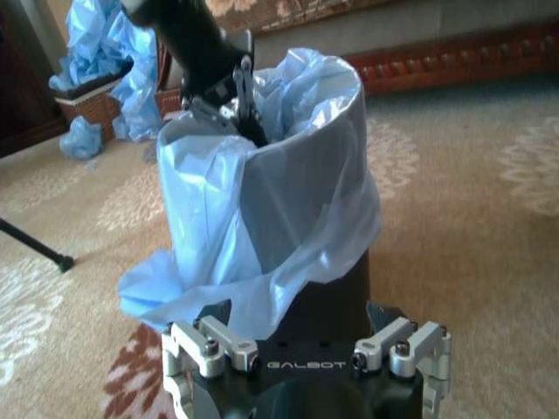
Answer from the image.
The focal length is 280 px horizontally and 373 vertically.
What's the distance to the trash bin at <328, 293> from the camera position (millimetres)? Answer in JSON. -> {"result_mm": 303}
Need the camera-distance difference: the surface at <26, 258> minus the surface at <24, 327>. [millimetres] Answer in JSON. -> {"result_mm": 194}
Along the viewing direction, how far away is the light blue garbage bag at <289, 188> (millimetres)? Answer in JSON. -> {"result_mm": 224}
For my depth test, please say which of the surface at <216, 277> and the surface at <495, 378> is the farther object. Answer in JSON. -> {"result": "surface at <495, 378>"}
How far back from the lens is the surface at <131, 49> (millimetres)? Answer in JSON. -> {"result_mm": 1278}
Taking depth into account, what's the distance between the light blue garbage bag at <289, 188> and the trash bin at <328, 293> (millimetres)? Answer in JSON. -> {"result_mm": 120}
Kindly provide the distance between the surface at <131, 49> and the surface at <534, 333>. [millimetres] Answer in JSON. -> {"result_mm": 1519}
